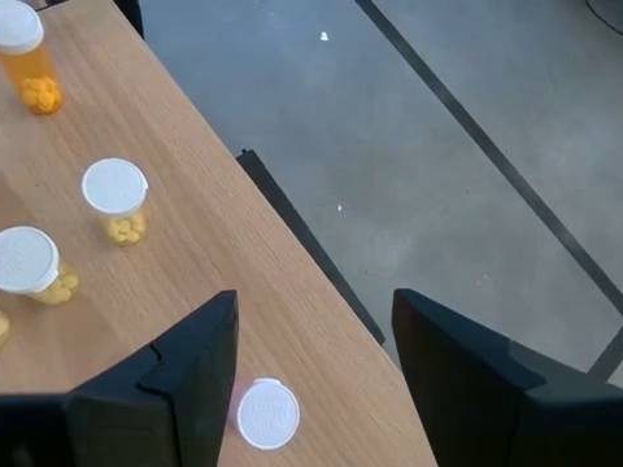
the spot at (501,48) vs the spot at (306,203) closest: The spot at (306,203)
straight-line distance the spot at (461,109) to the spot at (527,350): 1.83 m
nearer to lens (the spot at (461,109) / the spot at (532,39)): The spot at (461,109)
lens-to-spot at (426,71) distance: 1.74 m
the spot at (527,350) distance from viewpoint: 0.07 m
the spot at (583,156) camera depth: 1.90 m
